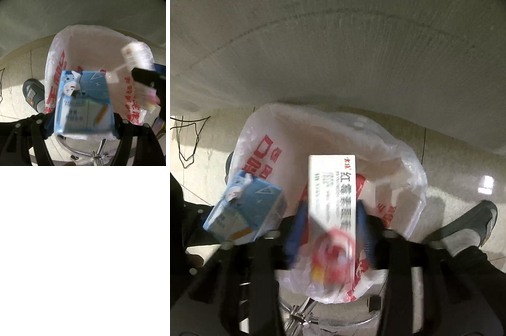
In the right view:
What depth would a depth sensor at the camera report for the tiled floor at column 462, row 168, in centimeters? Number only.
34.1
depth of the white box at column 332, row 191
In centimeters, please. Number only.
10.1
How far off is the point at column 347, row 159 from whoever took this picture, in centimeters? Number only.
10.5
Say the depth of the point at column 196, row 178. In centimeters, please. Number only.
52.6
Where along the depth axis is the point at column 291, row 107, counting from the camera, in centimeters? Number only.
17.7
